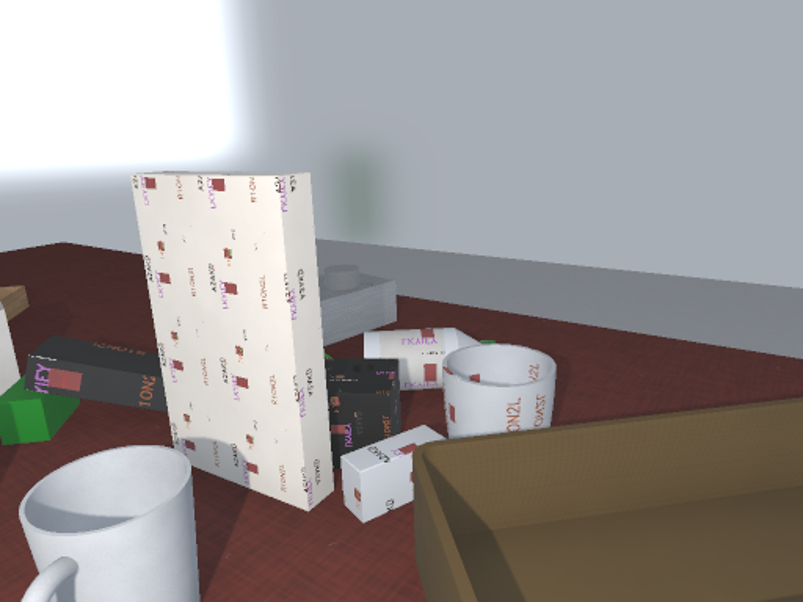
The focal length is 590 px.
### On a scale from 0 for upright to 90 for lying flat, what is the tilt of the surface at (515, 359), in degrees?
2

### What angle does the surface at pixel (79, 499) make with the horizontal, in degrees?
86

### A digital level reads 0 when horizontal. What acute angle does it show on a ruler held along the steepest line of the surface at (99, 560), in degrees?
86

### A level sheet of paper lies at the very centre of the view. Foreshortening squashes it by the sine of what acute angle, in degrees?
16

